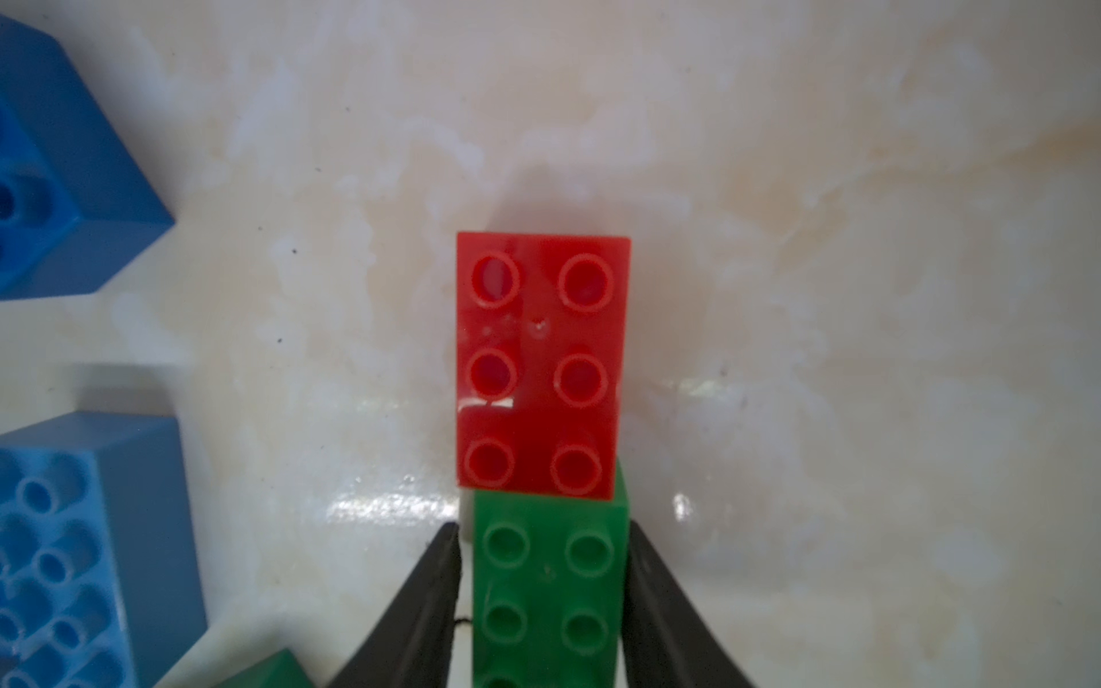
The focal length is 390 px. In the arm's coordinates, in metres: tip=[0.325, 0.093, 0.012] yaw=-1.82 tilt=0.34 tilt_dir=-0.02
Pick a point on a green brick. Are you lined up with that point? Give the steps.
Green brick: pixel (547, 589)
Spot straight below the gripper: (541, 552)
Error right in the picture ~ 0.002 m
Error up in the picture ~ 0.005 m (measured parallel to the ground, though from here the point appears below the landing spot)
Picture right, in the arm's axes = (cos(yaw), sin(yaw)) = (cos(-1.82), sin(-1.82)) = (-0.247, -0.969)
Picture up, in the arm's axes = (-sin(yaw), cos(yaw)) = (0.969, -0.247)
Move = error right * picture right + error up * picture up = 0.002 * (-0.247, -0.969) + 0.005 * (0.969, -0.247) = (0.004, -0.003) m
New position = tip + move = (0.325, 0.093) + (0.004, -0.003) = (0.329, 0.090) m
Distance to move = sqrt(0.004**2 + (-0.003)**2) = 0.005 m
Lined up (within 0.02 m)? 0.005 < 0.02, so yes
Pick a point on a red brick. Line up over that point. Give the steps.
Red brick: pixel (543, 363)
Spot straight below the gripper: (541, 552)
Error right in the picture ~ 0.001 m
Error up in the picture ~ 0.048 m
Picture right, in the arm's axes = (cos(yaw), sin(yaw)) = (cos(-1.82), sin(-1.82)) = (-0.247, -0.969)
Picture up, in the arm's axes = (-sin(yaw), cos(yaw)) = (0.969, -0.247)
Move = error right * picture right + error up * picture up = 0.001 * (-0.247, -0.969) + 0.048 * (0.969, -0.247) = (0.046, -0.013) m
New position = tip + move = (0.325, 0.093) + (0.046, -0.013) = (0.371, 0.080) m
Distance to move = sqrt(0.046**2 + (-0.013)**2) = 0.048 m
Lined up before moving (within 0.02 m)? 0.048 >= 0.02, so no
